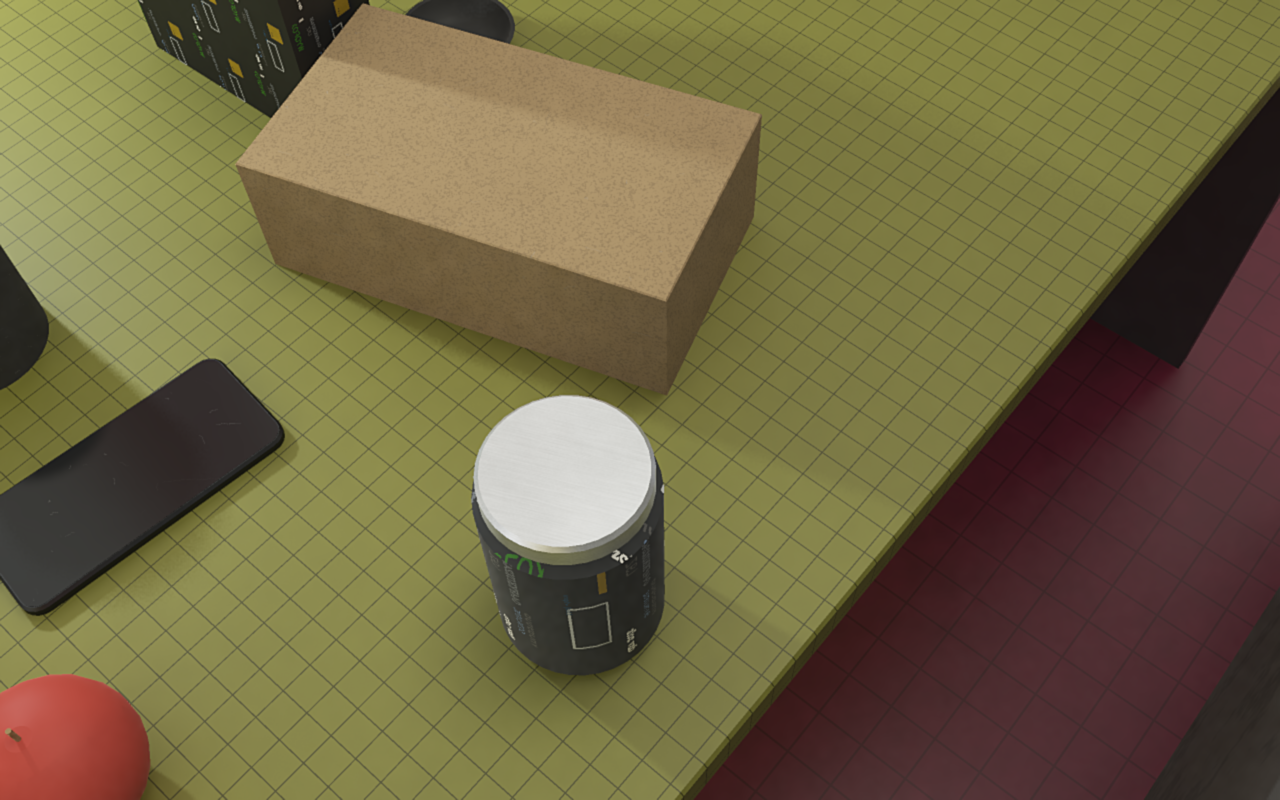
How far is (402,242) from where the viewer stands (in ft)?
2.317

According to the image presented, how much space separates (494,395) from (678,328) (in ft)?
0.371

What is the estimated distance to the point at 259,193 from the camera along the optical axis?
725 mm

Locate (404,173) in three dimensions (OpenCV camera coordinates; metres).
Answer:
(-0.128, -0.123, 0.703)

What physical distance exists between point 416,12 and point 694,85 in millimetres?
198

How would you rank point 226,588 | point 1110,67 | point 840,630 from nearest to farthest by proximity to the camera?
1. point 226,588
2. point 1110,67
3. point 840,630

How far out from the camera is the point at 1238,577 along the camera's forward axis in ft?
4.496

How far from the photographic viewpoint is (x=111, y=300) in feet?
2.527

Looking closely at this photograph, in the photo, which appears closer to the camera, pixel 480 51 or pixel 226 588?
pixel 226 588

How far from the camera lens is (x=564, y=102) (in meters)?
0.730

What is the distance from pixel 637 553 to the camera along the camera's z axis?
1.798 feet

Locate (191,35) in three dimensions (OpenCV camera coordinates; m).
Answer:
(-0.292, -0.237, 0.840)

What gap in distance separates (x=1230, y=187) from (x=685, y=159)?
0.827m

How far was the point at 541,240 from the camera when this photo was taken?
67.5 cm

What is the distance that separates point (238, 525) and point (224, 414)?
67 mm

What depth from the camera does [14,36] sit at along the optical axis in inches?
35.46

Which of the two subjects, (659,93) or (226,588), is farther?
(659,93)
